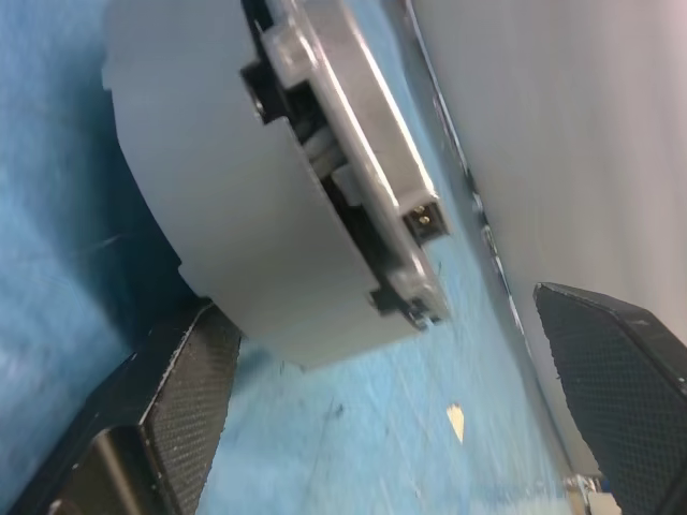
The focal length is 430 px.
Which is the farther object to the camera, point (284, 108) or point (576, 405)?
point (576, 405)

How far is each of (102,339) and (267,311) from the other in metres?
0.03

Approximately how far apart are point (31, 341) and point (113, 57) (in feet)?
0.16

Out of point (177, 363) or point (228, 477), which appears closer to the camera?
point (177, 363)

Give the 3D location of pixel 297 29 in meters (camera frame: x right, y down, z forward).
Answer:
(-0.007, -0.035, 0.063)

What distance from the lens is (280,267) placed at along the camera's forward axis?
0.231ft

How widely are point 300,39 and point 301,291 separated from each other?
0.04 metres

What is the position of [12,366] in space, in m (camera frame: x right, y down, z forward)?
(-0.053, 0.016, 0.066)

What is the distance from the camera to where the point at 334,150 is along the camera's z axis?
0.07m

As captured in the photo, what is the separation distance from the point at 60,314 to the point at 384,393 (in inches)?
4.97

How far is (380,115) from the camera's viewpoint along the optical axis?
7.1cm

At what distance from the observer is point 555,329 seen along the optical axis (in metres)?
0.10

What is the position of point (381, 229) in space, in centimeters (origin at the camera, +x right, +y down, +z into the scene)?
(0.6, -0.5, 6.9)

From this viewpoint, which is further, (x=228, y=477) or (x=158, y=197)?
(x=228, y=477)

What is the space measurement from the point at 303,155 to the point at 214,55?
0.02 m

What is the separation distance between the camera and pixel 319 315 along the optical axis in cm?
7.7

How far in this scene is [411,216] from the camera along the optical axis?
7.4cm

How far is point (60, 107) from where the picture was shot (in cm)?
8.2

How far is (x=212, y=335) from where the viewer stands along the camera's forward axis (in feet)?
0.27

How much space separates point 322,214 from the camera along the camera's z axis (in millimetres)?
66
